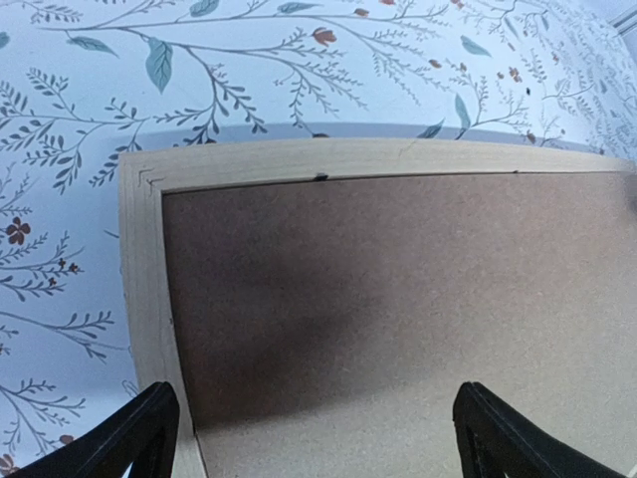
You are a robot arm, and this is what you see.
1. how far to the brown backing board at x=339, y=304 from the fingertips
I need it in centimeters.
4.9 cm
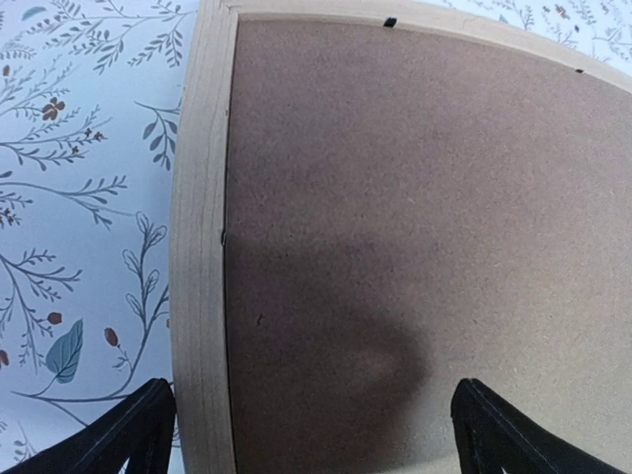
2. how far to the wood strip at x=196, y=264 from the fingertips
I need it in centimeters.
5.7 cm
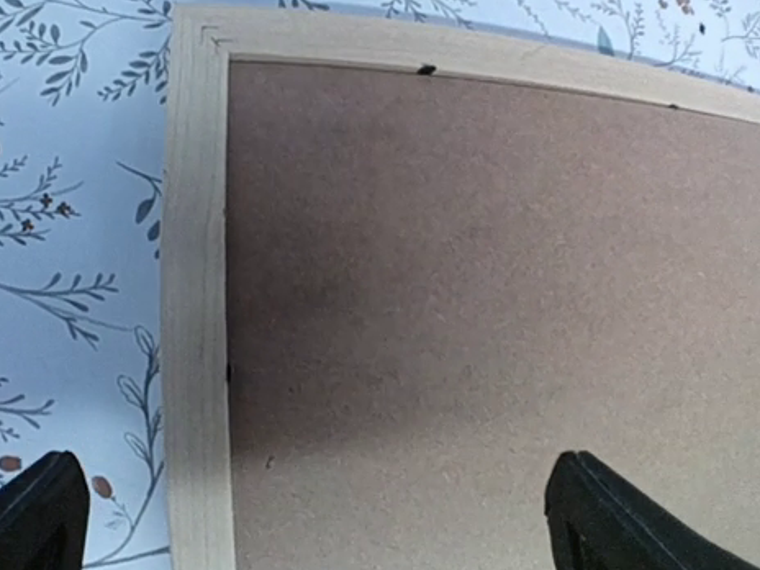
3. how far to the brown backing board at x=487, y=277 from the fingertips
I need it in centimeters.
10.7 cm
